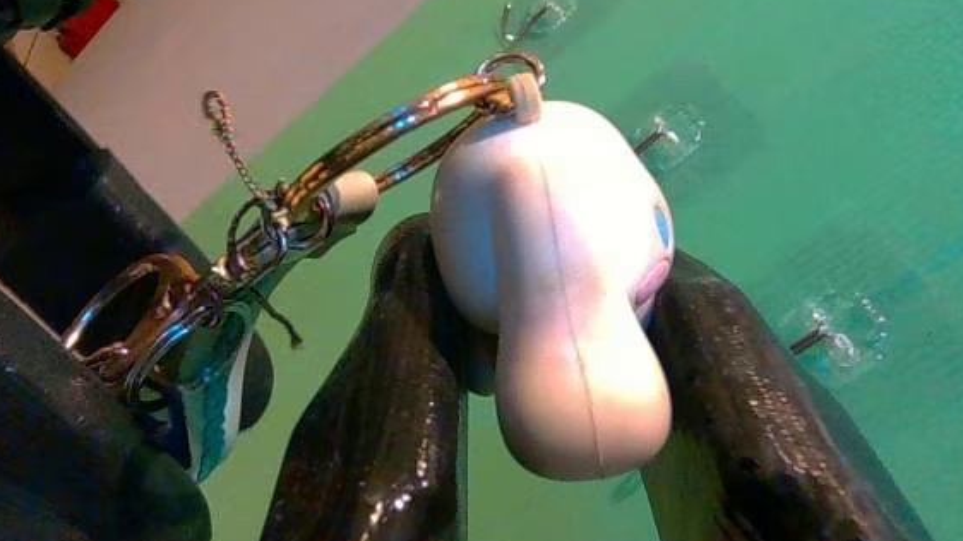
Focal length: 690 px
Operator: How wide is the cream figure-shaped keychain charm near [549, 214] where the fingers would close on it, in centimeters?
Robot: Something like 2.3 centimeters.
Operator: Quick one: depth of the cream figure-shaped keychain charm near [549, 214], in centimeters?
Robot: It's about 6.9 centimeters away.
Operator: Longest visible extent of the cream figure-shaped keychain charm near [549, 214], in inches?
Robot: 1.5 inches.
